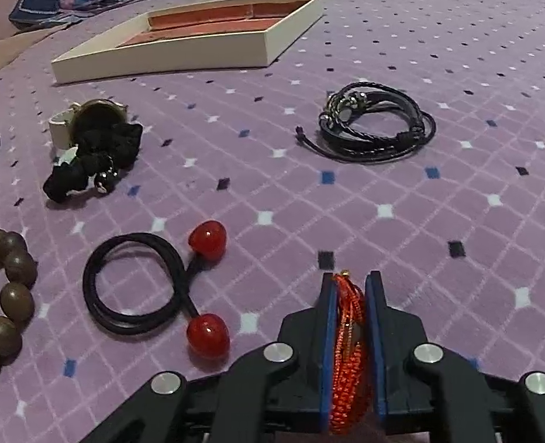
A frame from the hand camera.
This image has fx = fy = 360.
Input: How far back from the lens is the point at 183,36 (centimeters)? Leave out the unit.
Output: 46.9
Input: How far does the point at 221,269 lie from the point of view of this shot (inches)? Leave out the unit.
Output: 5.8
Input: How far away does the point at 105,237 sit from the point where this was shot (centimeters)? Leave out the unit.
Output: 17.1
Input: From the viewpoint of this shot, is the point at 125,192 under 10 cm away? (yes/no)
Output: no
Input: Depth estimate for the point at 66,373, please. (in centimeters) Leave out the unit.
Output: 12.8
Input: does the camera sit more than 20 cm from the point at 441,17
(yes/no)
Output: yes
